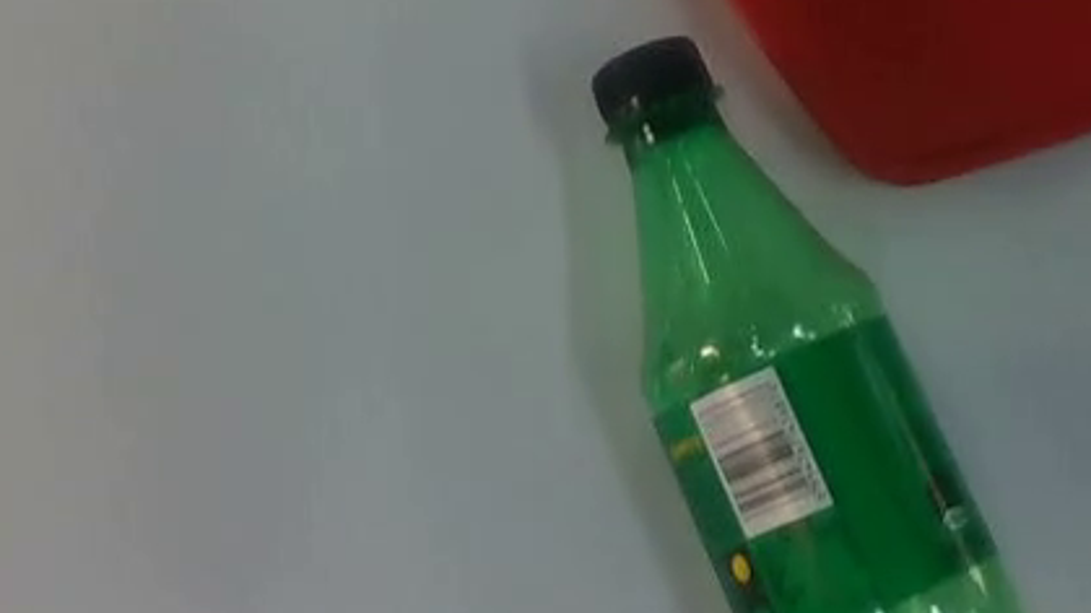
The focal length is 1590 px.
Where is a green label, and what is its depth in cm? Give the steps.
Pixel: (822, 487)
Endpoints: (766, 369), (877, 606)
Size in pixels = √((877 - 766)² + (606 - 369)²) = 262 px
True size ≈ 5.9 cm
Distance from the camera = focal length · true size / size in pixels = 1590 · 5.9 / 262 = 35.8 cm
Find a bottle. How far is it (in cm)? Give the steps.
Pixel: (850, 546)
Endpoints: (708, 552), (947, 444)
Size in pixels = √((947 - 708)² + (552 - 444)²) = 262 px
True size ≈ 6.2 cm
Distance from the camera = focal length · true size / size in pixels = 1590 · 6.2 / 262 = 37.6 cm
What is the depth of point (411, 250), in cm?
41.1
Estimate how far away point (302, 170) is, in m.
0.411
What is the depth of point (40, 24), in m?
0.405
